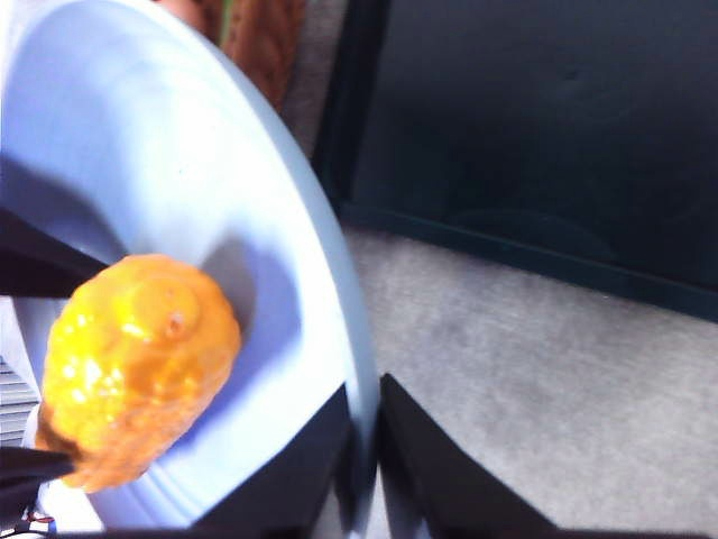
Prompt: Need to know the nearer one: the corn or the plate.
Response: The corn.

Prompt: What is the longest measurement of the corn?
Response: 2.6 inches.

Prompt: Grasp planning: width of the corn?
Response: 1.7 inches.

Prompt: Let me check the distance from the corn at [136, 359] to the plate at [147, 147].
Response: 2.7 inches.

